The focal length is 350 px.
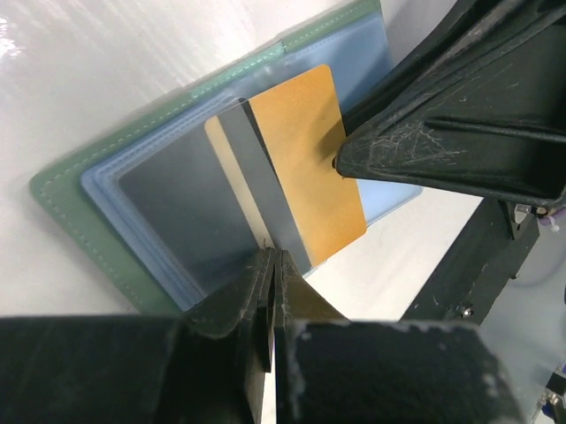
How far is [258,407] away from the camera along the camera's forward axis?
7.9cm

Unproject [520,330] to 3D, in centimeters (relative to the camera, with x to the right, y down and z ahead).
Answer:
(28.1, 13.9, 41.2)

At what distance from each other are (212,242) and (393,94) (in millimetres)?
93

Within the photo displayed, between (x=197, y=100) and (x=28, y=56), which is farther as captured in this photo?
(x=197, y=100)

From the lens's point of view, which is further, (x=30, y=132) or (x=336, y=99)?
(x=336, y=99)

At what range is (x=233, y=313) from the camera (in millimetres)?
78

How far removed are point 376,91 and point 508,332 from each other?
1.229 ft

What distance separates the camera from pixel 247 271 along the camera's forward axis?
0.110 meters

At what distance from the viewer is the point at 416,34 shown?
0.177 meters

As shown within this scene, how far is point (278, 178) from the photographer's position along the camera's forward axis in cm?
13.8

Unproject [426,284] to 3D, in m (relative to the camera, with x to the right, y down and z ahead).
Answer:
(0.104, 0.052, 0.257)

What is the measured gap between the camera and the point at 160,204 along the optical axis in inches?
4.63

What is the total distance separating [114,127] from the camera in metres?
0.110

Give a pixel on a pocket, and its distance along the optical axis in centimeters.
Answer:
[190, 185], 12.1 centimeters

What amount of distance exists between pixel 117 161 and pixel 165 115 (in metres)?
0.022

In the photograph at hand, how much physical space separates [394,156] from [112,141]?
9.8cm

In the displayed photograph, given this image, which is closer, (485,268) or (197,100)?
(197,100)

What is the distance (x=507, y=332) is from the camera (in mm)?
386
